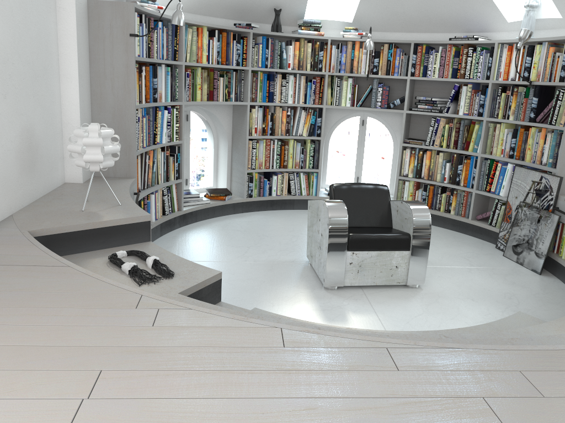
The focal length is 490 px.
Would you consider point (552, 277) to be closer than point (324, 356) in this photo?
No

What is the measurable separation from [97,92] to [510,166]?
391cm

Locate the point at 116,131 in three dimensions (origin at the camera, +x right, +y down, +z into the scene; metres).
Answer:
(-1.33, -0.52, 3.93)

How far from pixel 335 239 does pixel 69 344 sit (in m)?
2.35

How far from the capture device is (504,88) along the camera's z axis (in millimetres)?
5015

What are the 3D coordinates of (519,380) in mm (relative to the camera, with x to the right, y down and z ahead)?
(722, 562, 1491)

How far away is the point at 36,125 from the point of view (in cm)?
316

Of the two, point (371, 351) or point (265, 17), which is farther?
point (265, 17)

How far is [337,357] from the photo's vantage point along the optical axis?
1.56m

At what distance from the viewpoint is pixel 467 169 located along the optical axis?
5.32 meters

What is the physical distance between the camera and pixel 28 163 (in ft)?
10.1

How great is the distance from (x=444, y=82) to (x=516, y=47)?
949mm

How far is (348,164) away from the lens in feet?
102

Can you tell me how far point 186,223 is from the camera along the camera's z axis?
5.13 meters

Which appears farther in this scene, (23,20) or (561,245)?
(561,245)

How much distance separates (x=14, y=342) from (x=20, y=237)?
110 cm

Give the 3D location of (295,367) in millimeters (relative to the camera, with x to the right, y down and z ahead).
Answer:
(40, 522, 1493)

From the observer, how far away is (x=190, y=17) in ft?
16.8

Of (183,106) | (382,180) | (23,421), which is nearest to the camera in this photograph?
(23,421)

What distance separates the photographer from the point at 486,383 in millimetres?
1470

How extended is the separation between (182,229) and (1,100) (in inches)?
99.5

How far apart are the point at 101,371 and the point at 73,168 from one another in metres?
2.62

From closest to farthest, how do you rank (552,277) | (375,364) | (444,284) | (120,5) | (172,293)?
(375,364) < (172,293) < (120,5) < (444,284) < (552,277)
